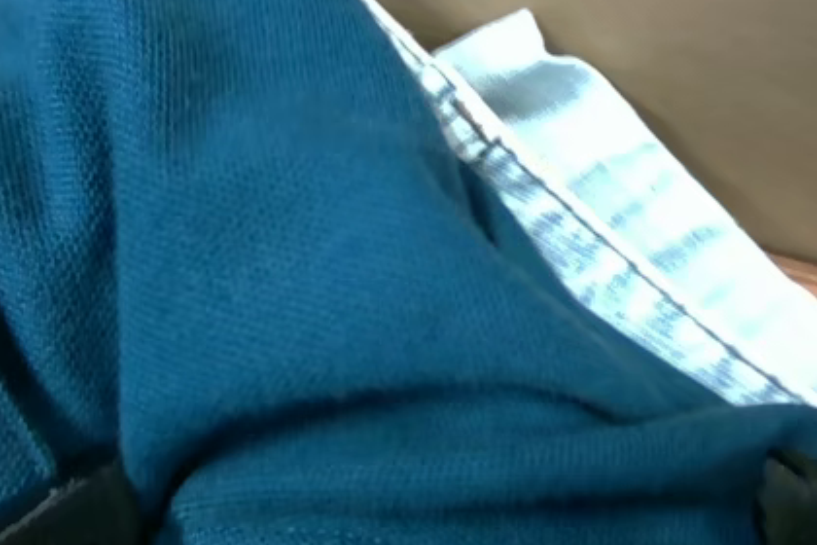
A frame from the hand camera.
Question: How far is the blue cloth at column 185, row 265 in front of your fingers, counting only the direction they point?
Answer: 8 millimetres

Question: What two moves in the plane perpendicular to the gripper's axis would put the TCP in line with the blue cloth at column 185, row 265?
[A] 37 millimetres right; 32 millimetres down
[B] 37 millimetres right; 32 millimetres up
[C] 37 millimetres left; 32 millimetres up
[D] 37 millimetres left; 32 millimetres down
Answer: C

